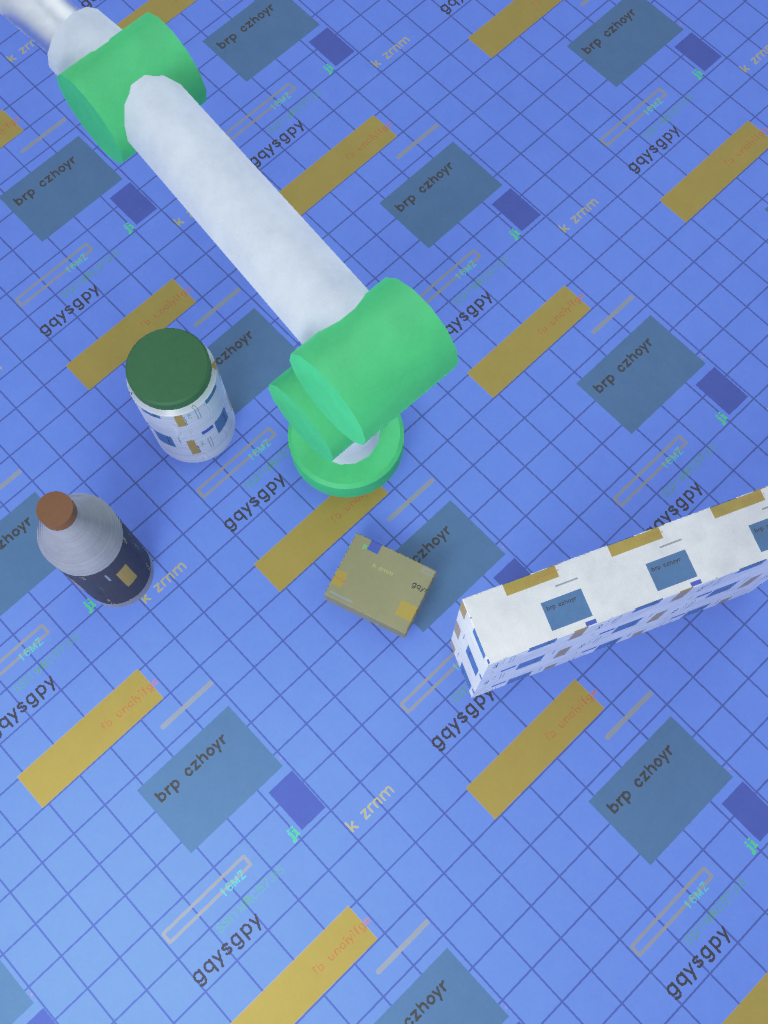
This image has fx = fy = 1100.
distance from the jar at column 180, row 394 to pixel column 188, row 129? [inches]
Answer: 8.9
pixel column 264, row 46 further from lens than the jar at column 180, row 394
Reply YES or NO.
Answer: YES
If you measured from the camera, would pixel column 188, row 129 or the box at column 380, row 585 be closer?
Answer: pixel column 188, row 129
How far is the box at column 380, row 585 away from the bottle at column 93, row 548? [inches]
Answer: 11.0
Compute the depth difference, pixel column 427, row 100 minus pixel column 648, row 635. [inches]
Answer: 7.2
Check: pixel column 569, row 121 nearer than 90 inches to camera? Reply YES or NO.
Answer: YES
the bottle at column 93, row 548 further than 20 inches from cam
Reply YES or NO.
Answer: YES
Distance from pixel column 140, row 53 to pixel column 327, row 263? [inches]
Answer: 10.7
